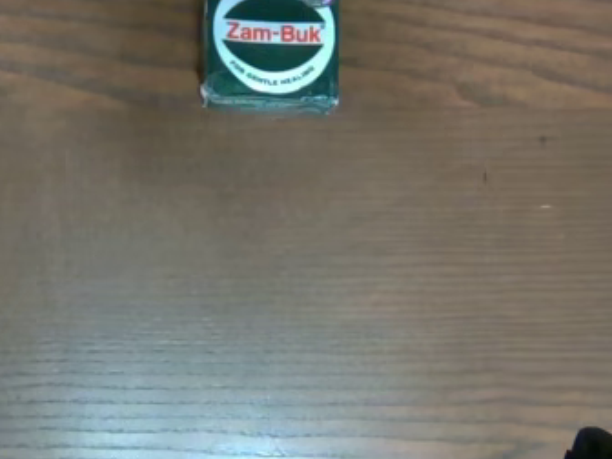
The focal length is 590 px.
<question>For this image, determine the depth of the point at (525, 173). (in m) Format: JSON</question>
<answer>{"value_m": 0.320}</answer>
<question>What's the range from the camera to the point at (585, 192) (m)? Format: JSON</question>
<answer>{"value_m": 0.326}</answer>
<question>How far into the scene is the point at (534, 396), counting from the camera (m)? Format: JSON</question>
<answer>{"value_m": 0.320}</answer>
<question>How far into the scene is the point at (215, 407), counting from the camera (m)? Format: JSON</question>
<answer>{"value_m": 0.290}</answer>
